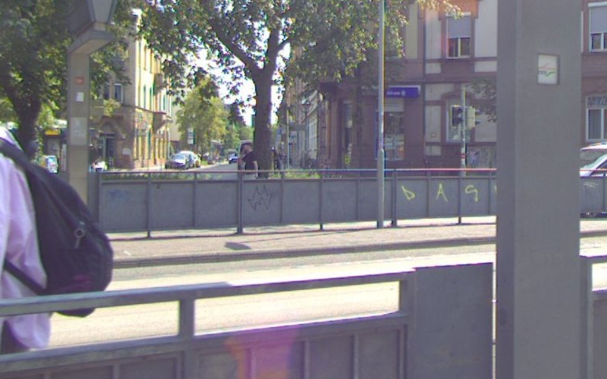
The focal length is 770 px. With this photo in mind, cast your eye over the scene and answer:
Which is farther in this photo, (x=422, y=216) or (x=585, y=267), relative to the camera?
(x=422, y=216)

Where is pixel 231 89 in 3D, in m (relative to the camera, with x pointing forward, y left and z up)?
(22.31, 2.02, 2.74)

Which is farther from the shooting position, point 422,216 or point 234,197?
point 422,216

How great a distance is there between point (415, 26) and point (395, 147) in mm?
5588

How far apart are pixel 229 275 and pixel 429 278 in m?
2.30

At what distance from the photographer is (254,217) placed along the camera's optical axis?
41.3 ft

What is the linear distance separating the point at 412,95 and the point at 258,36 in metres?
13.6

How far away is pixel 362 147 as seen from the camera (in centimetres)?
3629

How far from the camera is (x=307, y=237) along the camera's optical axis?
36.7 ft

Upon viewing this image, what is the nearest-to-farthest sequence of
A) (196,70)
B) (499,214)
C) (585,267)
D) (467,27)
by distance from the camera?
(499,214) → (585,267) → (196,70) → (467,27)

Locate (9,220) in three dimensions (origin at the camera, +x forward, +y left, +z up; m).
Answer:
(2.39, 0.85, -0.08)

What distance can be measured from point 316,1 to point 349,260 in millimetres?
13052

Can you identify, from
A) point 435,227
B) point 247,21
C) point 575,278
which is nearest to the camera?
point 575,278

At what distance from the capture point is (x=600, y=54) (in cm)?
3151

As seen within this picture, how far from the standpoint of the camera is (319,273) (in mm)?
9045

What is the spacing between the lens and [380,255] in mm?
10404

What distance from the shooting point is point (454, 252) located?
424 inches

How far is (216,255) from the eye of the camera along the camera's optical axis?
34.0 ft

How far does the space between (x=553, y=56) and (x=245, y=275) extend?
22.4ft

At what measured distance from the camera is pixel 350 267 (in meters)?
9.39

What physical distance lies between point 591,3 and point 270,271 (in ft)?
89.5

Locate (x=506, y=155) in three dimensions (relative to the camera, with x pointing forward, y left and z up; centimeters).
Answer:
(251, -67, 11)

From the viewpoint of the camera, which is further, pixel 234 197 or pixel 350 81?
pixel 350 81
